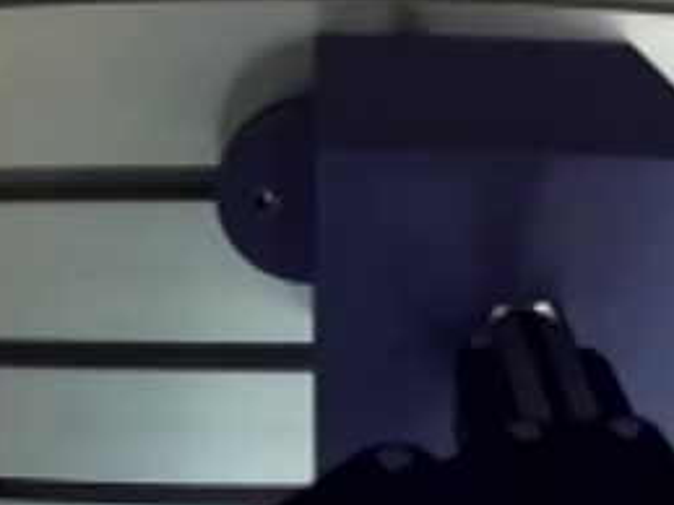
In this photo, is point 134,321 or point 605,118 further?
point 134,321

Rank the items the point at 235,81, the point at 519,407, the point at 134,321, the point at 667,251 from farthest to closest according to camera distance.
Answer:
the point at 134,321, the point at 235,81, the point at 667,251, the point at 519,407

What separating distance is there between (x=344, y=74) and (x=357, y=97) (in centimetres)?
1.4

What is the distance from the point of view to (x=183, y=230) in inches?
9.69

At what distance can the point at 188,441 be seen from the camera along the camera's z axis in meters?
0.278

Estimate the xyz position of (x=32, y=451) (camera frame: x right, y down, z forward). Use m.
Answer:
(-0.089, 0.058, 0.278)

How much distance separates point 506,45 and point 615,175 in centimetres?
6.3

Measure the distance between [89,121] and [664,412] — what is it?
145 millimetres

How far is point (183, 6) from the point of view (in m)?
0.219

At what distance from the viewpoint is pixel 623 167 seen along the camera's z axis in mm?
164

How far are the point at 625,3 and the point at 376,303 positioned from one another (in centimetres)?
10.5

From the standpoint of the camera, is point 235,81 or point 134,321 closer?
point 235,81

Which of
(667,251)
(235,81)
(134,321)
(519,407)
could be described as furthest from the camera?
(134,321)

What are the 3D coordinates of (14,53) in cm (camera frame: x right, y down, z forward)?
(-7.6, -4.7, 22.3)

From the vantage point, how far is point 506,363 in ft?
0.526

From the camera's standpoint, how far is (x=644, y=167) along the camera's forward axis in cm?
16.4

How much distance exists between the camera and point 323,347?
0.179 meters

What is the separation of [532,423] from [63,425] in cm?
17.4

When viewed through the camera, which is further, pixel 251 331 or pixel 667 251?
pixel 251 331

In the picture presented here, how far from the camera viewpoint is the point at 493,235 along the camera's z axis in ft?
0.555

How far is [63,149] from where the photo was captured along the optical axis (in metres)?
0.234

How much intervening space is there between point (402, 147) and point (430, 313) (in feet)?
0.101

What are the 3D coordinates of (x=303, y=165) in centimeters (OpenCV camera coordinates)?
(-0.8, -2.0, 22.9)
